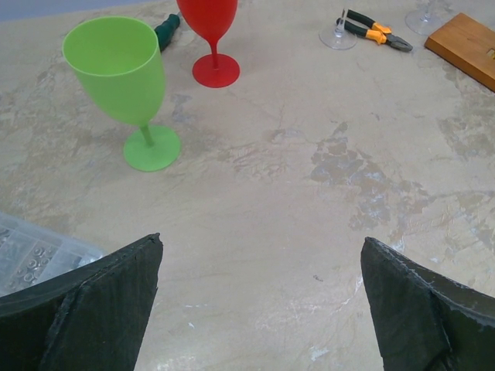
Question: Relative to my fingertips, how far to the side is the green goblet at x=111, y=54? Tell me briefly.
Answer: Approximately 16.8 cm left.

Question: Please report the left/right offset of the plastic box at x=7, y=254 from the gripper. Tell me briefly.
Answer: Approximately 27.5 cm left.

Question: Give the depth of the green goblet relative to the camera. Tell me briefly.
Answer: Close to 34.6 cm.

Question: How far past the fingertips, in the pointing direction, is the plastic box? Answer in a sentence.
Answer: It's 9.6 cm.

